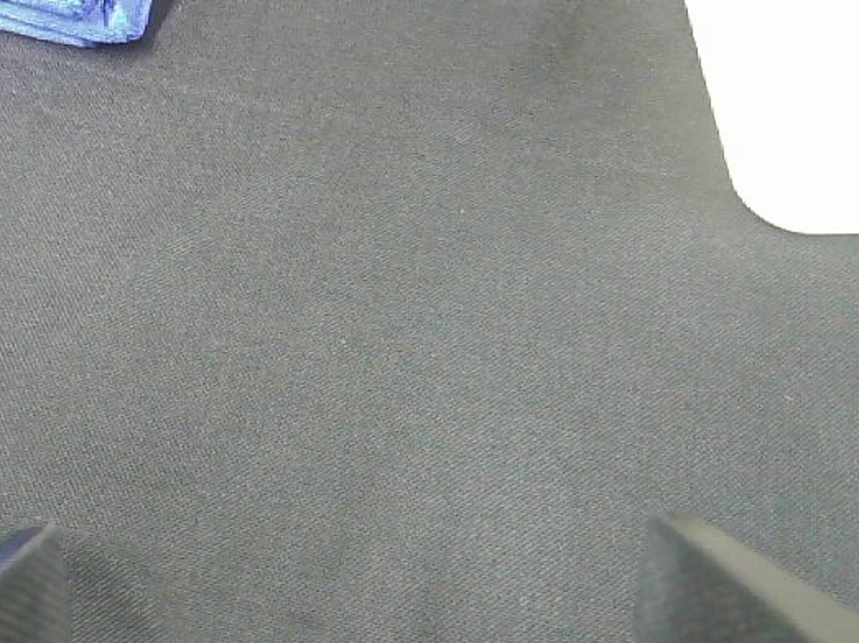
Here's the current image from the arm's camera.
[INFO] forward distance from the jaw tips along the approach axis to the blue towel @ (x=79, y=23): 34 cm.
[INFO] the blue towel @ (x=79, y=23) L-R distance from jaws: 12 cm to the left.
